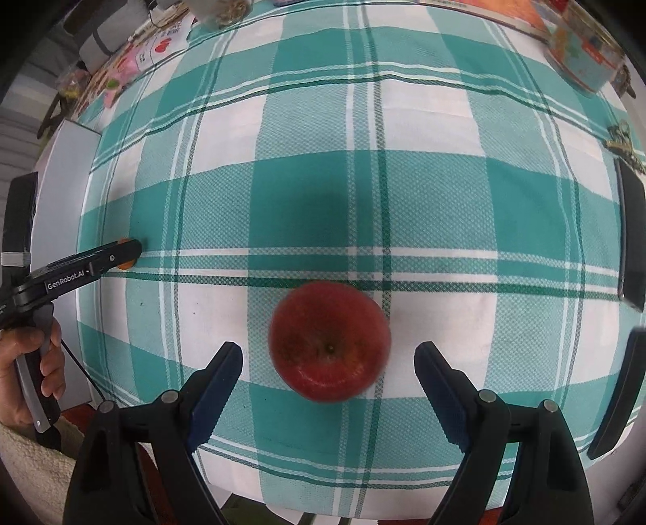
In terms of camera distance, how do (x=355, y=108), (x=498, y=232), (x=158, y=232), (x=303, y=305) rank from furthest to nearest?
(x=158, y=232) > (x=355, y=108) > (x=498, y=232) > (x=303, y=305)

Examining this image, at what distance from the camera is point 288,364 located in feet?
0.388

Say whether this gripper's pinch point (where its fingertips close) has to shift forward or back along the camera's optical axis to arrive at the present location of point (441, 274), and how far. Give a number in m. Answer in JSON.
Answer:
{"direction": "forward", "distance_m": 0.023}

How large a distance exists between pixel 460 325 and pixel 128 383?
36.1 cm

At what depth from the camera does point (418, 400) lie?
0.504ft

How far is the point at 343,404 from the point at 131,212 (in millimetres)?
295

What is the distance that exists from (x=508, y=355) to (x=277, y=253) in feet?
0.614

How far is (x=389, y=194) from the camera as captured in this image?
159mm

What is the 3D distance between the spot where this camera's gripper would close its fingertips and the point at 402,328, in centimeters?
5.7

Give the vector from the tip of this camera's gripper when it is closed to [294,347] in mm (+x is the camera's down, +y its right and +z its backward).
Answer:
(-3, -17, 13)

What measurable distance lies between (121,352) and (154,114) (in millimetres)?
311

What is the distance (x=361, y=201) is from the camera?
16.3 cm

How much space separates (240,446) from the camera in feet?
0.600

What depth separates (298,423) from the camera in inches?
6.74

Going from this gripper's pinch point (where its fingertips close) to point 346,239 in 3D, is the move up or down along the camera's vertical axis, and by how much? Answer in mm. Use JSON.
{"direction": "up", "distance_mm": 62}

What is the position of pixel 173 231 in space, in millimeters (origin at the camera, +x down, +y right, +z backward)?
(-44, -143, -198)

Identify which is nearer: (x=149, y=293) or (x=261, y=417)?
(x=261, y=417)

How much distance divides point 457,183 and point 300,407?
200mm

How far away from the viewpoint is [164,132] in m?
0.208

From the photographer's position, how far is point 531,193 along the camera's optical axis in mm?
134

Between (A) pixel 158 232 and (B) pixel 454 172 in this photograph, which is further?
(A) pixel 158 232

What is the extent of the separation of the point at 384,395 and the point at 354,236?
0.371 ft

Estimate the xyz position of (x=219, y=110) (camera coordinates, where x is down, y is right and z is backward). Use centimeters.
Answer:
(-16.8, -10.7, -19.1)

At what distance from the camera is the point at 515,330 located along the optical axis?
0.139m

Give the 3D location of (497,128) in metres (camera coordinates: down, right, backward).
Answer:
(-0.121, 0.139, -0.138)

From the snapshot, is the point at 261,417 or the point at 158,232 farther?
the point at 158,232

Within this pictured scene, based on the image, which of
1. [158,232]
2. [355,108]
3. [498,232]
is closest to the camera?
[498,232]
